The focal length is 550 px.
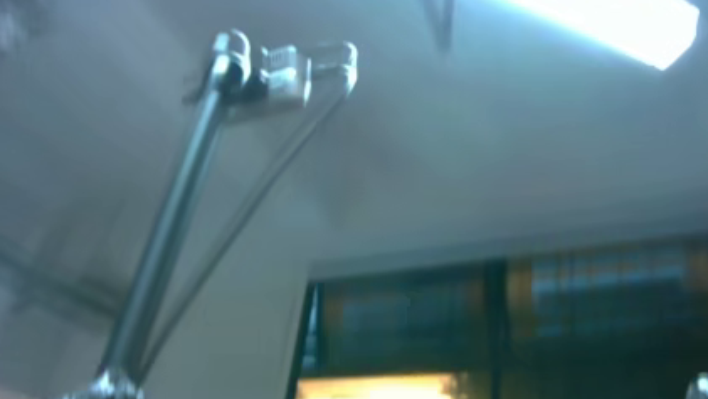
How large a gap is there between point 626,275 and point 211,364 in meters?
2.60

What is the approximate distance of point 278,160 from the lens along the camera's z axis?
9.603 ft

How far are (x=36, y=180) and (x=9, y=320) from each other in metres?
0.75

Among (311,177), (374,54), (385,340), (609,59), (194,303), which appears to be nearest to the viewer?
(609,59)

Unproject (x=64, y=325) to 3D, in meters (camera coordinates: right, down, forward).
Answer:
(-1.620, 0.715, 3.275)

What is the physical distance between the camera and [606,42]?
200.2cm

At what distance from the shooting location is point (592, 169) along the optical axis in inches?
100.06

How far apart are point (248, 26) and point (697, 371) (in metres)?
2.63

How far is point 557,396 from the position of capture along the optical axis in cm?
282.3

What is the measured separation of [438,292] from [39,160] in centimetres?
234.9

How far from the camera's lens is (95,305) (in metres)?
3.47

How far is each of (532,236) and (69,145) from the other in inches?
98.56

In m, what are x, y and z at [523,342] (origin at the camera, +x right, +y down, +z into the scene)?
(0.981, 0.823, 3.040)

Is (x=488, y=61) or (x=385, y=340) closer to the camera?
(x=488, y=61)

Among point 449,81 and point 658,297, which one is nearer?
point 449,81

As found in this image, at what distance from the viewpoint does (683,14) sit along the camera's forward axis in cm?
167.3

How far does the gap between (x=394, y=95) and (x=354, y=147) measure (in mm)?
415

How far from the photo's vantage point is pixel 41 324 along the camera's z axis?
3190 millimetres

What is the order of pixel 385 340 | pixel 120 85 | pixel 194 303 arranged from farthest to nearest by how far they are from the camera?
pixel 194 303 → pixel 385 340 → pixel 120 85

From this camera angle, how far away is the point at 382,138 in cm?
266.8

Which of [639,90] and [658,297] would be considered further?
[658,297]

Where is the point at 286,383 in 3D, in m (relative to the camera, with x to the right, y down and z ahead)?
(-0.429, 1.200, 3.630)

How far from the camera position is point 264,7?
2201 mm
